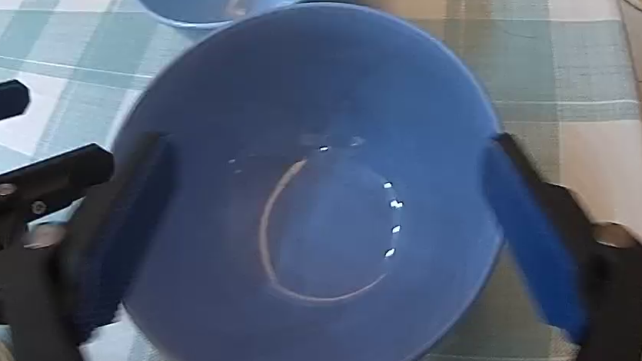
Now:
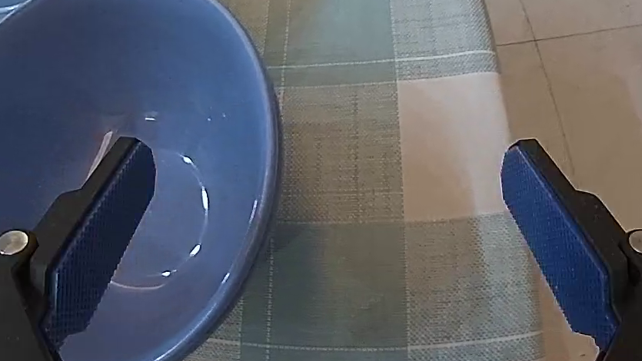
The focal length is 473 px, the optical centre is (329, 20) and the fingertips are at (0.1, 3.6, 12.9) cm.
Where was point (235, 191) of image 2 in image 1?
[442, 221]
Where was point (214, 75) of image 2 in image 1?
[427, 111]
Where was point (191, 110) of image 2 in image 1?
[400, 139]
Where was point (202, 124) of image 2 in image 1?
[410, 153]
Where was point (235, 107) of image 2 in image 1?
[451, 141]
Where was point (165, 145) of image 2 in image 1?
[368, 169]
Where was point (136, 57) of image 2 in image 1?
[342, 86]
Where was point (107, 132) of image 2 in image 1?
[306, 151]
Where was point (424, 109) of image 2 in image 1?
[581, 150]
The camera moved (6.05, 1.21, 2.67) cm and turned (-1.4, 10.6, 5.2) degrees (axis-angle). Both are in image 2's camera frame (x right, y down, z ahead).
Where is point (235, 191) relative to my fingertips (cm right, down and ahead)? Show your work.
In image 1: (442, 221)
Lens distortion: too large to triangulate
Depth ≈ 19.8 cm
Right of the camera ≈ -4.2 cm
Down from the camera ≈ 7.6 cm
From the fingertips = (right, down, depth) - fingertips = (-4.2, 7.6, 19.8) - (0.1, 3.6, 12.9) = (-4.3, 4.0, 6.9) cm
Between the fingers? no
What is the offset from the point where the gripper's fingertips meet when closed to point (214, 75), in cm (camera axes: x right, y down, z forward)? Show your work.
In image 1: (427, 111)
Lens distortion: small
With the camera's turn undone = (427, 111) rotated by (1.4, -10.6, -5.2) degrees = (345, 92)
Parallax in x = 345 - 214 = 131 px
Pixels from centre = 345 - 329 = 16 px
Depth = (focal length · move right - pixels from centre · move ahead) / parallax = (473 · 6.05 - 16 · 2.67) / 131 = (2861.65 - 42.72) / 131 = 2818.93 / 131 = 21.5 cm
Right of the camera ≈ -5.4 cm
Down from the camera ≈ 2.6 cm
From the fingertips = (right, down, depth) - fingertips = (-5.4, 2.6, 21.5) - (0.1, 3.6, 12.9) = (-5.5, -1.0, 8.6) cm
Between the fingers? no
